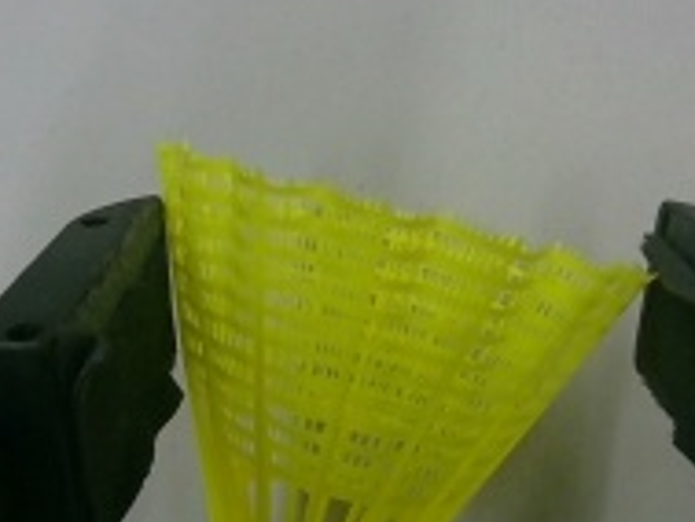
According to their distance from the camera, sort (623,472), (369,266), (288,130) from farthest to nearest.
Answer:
(288,130), (623,472), (369,266)

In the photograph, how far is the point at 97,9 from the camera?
15.9 centimetres

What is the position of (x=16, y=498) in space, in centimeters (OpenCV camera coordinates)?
(-3.1, 2.2, 7.4)

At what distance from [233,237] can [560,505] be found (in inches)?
2.77

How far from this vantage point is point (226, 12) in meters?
0.154

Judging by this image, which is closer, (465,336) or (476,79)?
(465,336)

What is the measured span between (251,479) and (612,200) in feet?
0.258

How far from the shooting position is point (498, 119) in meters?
0.141

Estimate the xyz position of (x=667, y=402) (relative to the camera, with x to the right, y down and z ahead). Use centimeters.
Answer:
(3.9, 1.7, 9.5)

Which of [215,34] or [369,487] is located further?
[215,34]

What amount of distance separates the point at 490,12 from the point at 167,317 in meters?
0.085

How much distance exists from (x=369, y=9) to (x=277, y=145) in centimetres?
3.1

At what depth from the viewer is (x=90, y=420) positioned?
0.074 meters

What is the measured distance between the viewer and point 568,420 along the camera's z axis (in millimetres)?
127

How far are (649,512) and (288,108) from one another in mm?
92

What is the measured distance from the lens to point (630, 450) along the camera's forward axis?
0.124m

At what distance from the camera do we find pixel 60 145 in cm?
15.3

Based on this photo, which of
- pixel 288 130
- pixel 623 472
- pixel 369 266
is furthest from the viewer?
pixel 288 130

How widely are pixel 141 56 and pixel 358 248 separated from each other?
8.8cm

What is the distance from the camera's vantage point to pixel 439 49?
0.146 meters

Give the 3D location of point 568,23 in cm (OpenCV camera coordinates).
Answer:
(3.9, -4.2, 14.3)

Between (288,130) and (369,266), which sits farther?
(288,130)

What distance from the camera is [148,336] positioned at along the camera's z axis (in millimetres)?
92
